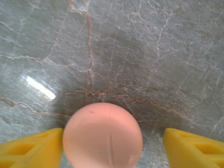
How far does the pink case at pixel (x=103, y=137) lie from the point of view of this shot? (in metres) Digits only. 0.08
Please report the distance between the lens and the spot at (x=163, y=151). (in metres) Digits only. 0.10
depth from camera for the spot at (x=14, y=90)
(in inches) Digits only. 4
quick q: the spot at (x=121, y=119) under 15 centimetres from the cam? yes
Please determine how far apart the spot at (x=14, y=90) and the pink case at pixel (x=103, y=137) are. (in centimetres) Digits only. 7
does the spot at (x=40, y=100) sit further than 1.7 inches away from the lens yes
